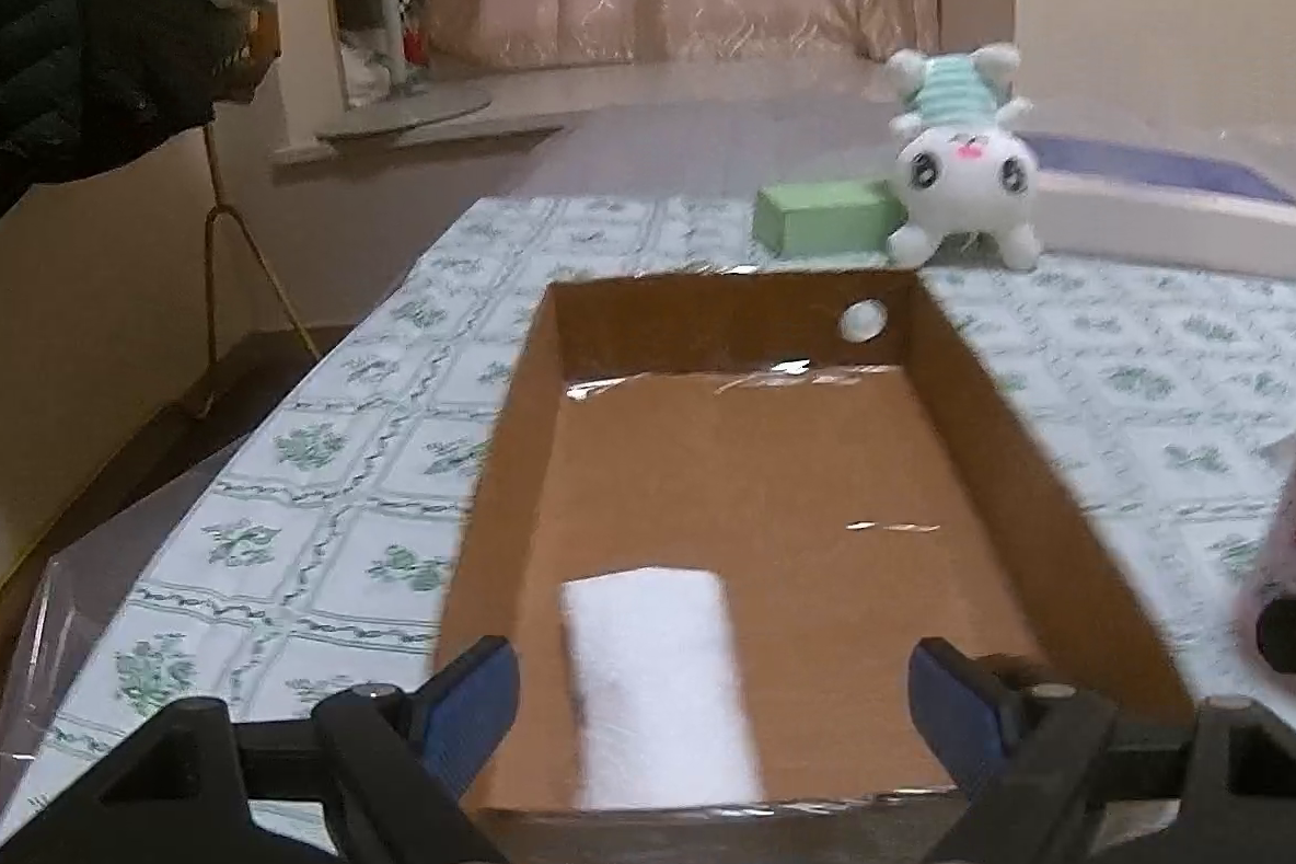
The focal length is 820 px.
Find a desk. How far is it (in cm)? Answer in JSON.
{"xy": [357, 461], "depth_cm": 41.5}
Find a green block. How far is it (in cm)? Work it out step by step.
Location: (828, 215)
Edges: (752, 224), (902, 214)
Size in the image = √((902 − 752)² + (224 − 214)²) = 150 px
Actual size ≈ 13.0 cm
Depth = focal length × actual size / size in the image = 820 × 13.0 / 150 = 71.1 cm
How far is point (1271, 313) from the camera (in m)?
0.56
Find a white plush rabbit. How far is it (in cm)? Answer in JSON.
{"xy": [964, 171], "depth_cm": 59.5}
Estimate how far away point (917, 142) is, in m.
0.61
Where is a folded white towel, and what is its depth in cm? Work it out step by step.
Location: (658, 686)
Edges: (574, 697), (740, 681)
Size in the image = √((740 − 574)² + (697 − 681)²) = 167 px
Actual size ≈ 5.6 cm
Depth = focal length × actual size / size in the image = 820 × 5.6 / 167 = 27.5 cm
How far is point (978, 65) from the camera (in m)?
0.60
